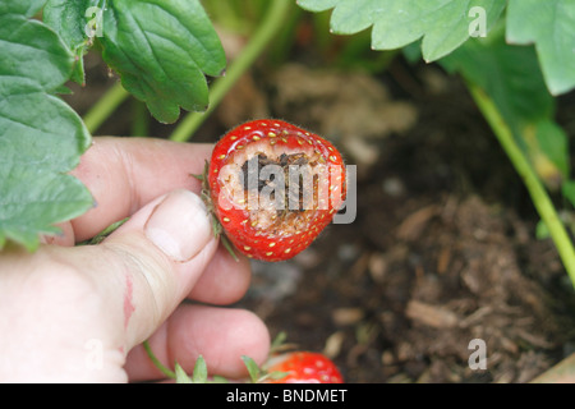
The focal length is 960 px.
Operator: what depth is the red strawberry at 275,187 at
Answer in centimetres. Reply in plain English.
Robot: Around 20.6 cm.
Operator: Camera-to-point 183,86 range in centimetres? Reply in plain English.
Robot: 20.1 cm.
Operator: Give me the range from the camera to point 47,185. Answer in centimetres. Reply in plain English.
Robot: Depth: 18.6 cm.
